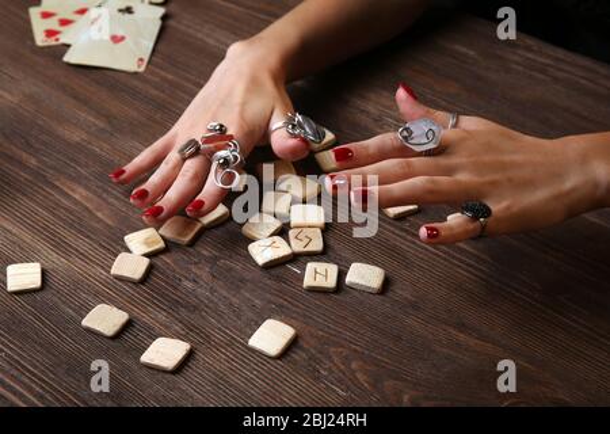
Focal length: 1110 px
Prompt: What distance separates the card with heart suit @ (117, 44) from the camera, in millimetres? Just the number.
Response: 908

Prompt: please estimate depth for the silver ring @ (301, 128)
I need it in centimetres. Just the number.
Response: 78.9

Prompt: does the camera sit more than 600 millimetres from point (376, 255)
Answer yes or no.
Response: yes

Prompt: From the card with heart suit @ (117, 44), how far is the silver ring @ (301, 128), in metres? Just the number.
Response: 0.209

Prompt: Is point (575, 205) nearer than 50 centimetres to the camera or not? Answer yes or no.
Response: no

